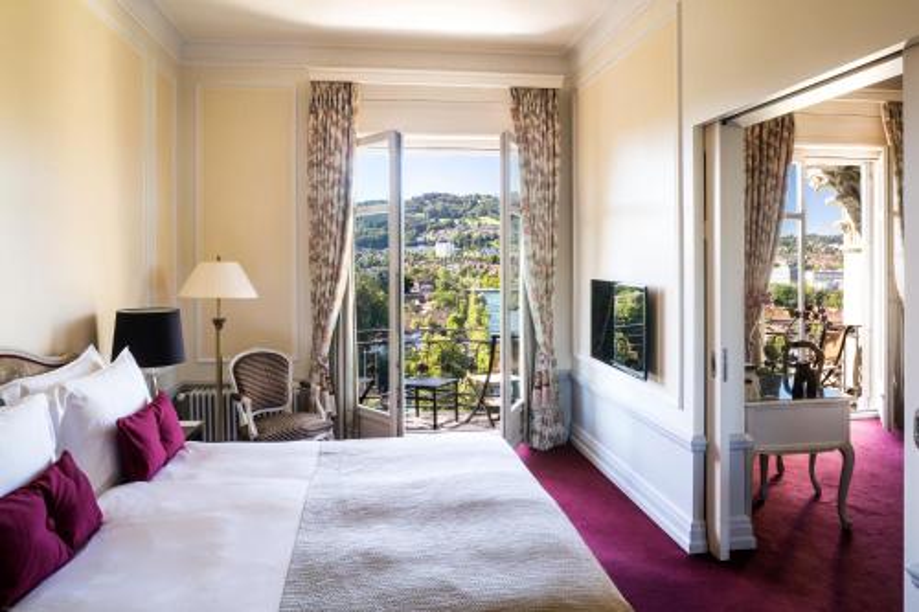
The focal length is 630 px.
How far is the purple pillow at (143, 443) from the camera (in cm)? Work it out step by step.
Edge pixels: (136, 411), (145, 480)
Real size ≈ 28.5 cm
Apparent size = sqrt((145 - 136)^2 + (480 - 411)^2) = 70 px
Distance = focal length * real size / apparent size = 630 * 28.5 / 70 = 256.5 cm
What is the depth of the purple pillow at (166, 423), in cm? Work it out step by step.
Edge pixels: (159, 392), (176, 454)
Real size ≈ 30.0 cm
Apparent size = sqrt((176 - 159)^2 + (454 - 392)^2) = 64 px
Distance = focal length * real size / apparent size = 630 * 30.0 / 64 = 295.3 cm
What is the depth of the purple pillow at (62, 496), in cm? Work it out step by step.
Edge pixels: (50, 465), (90, 539)
Real size ≈ 26.6 cm
Apparent size = sqrt((90 - 50)^2 + (539 - 465)^2) = 84 px
Distance = focal length * real size / apparent size = 630 * 26.6 / 84 = 199.5 cm
